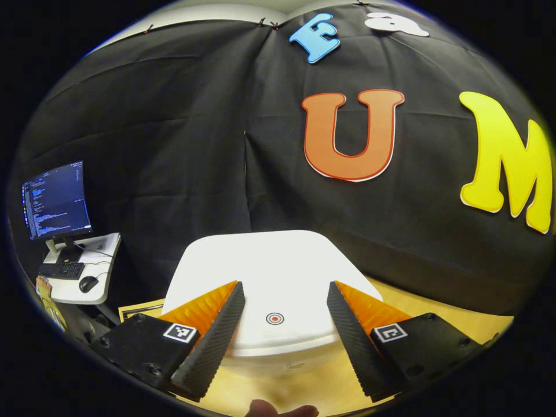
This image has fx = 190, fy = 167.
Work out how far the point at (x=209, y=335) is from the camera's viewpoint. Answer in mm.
About 70 mm from the camera.
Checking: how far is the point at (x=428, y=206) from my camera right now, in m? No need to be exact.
It's roughly 0.30 m from the lens.
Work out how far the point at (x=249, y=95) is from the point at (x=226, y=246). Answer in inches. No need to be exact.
27 in
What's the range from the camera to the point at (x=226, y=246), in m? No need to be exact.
0.23 m or so.
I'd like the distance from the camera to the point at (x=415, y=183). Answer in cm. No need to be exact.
32 cm or so.
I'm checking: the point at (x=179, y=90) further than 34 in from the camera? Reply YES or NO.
NO
